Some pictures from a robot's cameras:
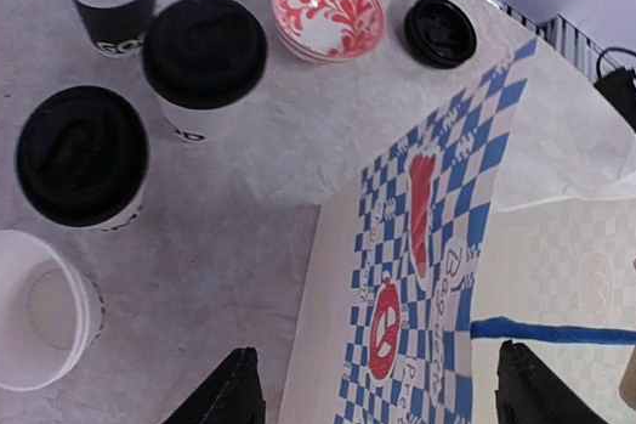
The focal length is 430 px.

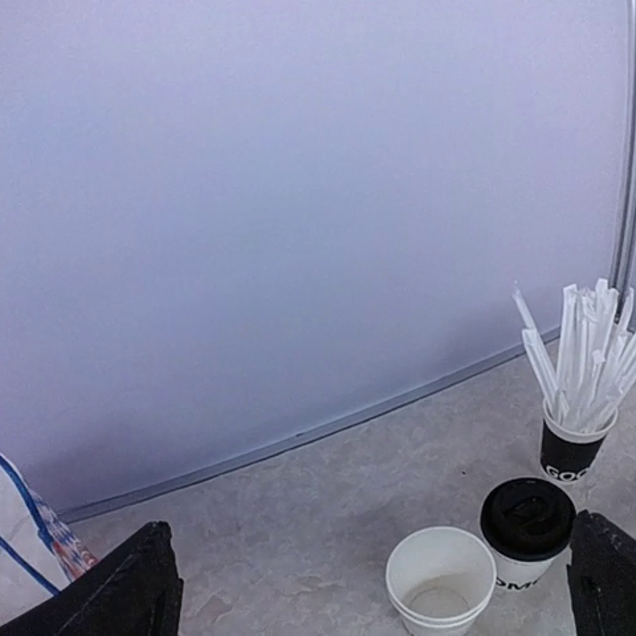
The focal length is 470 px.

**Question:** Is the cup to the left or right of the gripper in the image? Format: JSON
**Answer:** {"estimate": "right"}

